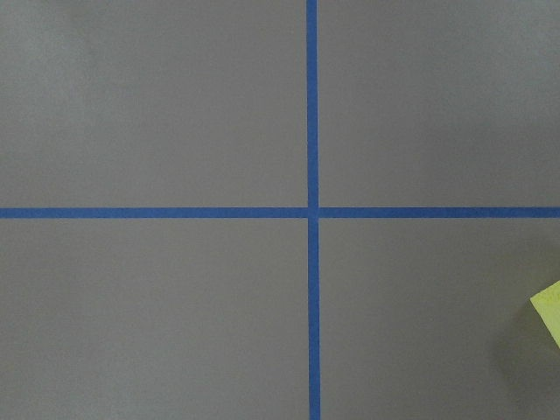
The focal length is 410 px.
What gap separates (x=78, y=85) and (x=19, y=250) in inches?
6.68

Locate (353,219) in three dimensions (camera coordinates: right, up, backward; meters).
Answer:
(0.068, -0.007, -0.378)

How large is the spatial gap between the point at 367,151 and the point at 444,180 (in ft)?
0.246

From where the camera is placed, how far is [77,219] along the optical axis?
38.9cm

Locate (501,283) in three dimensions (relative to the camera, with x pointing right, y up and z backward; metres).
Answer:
(0.202, -0.066, -0.370)

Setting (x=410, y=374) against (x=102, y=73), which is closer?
(x=410, y=374)

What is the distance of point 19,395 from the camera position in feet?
1.256

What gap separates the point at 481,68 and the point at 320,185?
0.187 meters

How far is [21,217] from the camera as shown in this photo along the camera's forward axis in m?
0.390

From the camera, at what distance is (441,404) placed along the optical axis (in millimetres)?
366

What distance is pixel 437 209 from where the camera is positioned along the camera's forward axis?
1.233 feet

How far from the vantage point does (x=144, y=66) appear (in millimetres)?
393

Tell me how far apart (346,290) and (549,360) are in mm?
192

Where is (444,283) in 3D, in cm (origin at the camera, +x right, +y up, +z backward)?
(15.0, -6.5, -37.2)

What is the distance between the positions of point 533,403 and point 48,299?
1.501 ft

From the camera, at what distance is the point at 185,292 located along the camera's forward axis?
38.1cm

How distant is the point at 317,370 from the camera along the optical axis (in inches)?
14.66

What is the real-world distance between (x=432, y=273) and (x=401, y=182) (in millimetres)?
88

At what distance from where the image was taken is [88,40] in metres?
0.397
